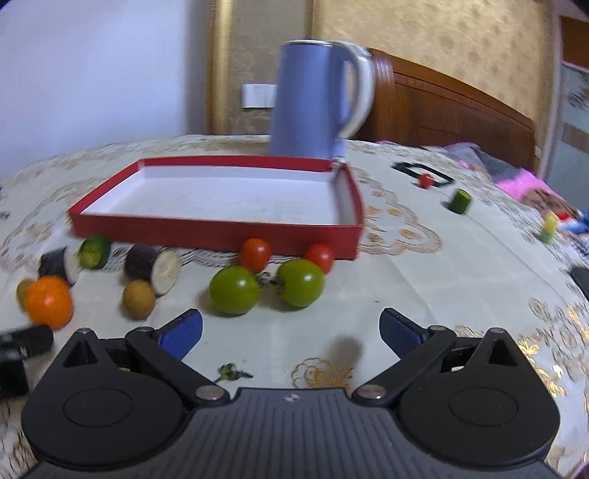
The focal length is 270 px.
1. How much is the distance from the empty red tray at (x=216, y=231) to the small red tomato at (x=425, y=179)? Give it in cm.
37.1 centimeters.
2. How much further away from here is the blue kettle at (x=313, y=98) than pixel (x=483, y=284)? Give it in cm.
18.4 centimeters.
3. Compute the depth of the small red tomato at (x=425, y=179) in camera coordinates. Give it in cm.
42.9 centimeters.
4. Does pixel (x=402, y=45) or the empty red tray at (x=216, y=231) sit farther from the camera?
Pixel (x=402, y=45).
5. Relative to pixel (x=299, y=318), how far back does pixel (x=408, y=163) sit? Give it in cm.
38.8 centimeters.
